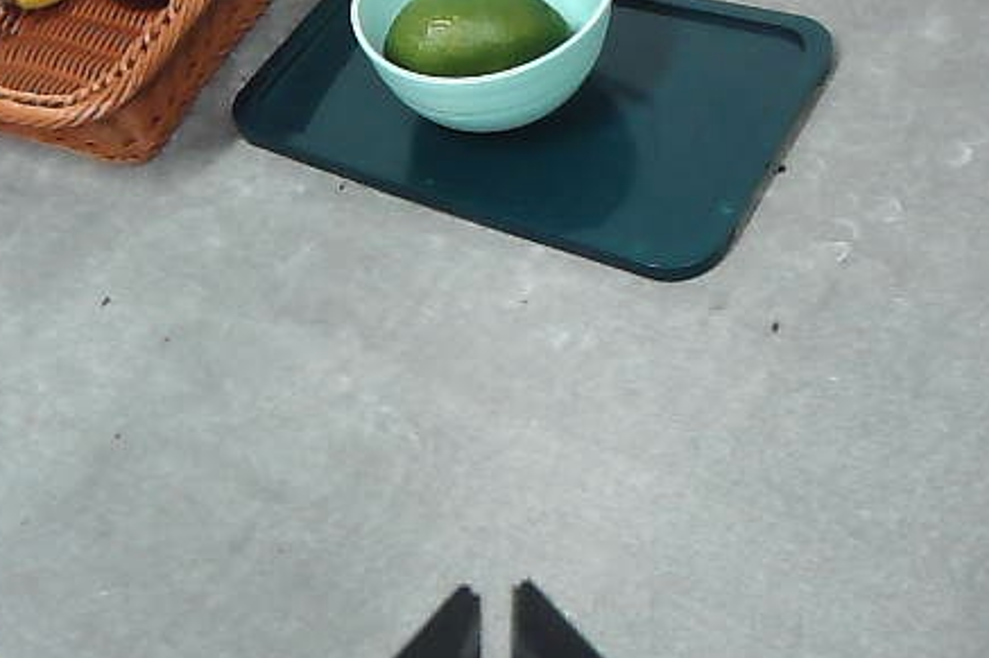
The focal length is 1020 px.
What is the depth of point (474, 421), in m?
0.406
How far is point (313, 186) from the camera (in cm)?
49.6
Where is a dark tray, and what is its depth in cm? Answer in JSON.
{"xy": [641, 175], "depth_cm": 45.8}
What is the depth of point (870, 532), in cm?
35.5
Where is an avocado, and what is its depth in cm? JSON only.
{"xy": [465, 28], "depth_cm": 45.7}
